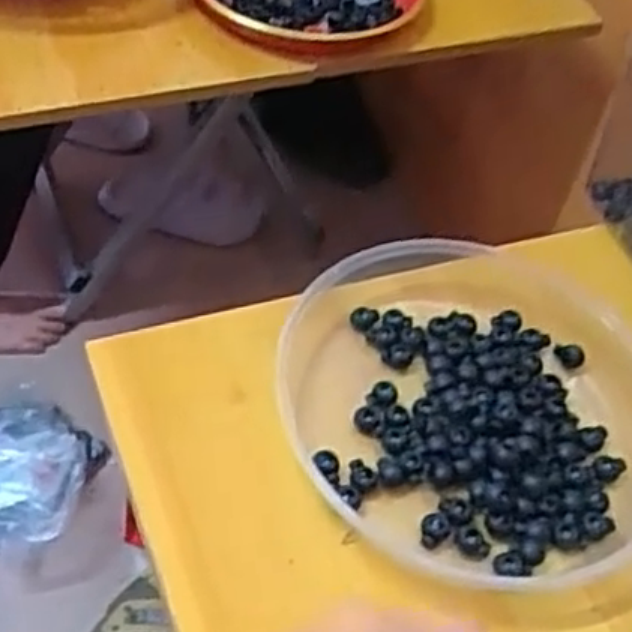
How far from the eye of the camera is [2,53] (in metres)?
0.76

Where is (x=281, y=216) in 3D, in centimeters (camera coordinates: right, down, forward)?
(-4.9, -13.8, 134.6)

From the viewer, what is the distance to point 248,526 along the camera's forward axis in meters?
0.57

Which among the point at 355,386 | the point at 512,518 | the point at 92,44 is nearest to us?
the point at 512,518

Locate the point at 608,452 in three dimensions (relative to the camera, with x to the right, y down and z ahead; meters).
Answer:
(0.171, 0.079, 0.601)

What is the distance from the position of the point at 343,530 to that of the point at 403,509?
0.04 m

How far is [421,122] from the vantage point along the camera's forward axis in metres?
1.43

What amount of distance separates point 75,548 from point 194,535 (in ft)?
1.70

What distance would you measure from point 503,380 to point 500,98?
32.86 inches

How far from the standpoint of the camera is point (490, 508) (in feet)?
1.83

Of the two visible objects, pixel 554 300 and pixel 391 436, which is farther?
pixel 554 300

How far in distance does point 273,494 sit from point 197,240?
800 millimetres

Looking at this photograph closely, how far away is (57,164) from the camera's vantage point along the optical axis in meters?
1.40

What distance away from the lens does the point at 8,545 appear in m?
0.97

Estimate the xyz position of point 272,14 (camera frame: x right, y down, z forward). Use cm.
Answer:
(-3.8, -26.5, 83.5)

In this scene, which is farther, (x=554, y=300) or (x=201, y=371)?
(x=554, y=300)

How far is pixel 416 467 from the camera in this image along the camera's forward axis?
1.867 ft

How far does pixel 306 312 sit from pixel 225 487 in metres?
0.12

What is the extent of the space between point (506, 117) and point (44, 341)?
2.313 feet

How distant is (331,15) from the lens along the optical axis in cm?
84.1

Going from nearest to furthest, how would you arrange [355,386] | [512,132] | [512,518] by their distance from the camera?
[512,518] → [355,386] → [512,132]

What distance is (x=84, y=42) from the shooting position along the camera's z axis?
31.38 inches

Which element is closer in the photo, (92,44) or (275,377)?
(275,377)
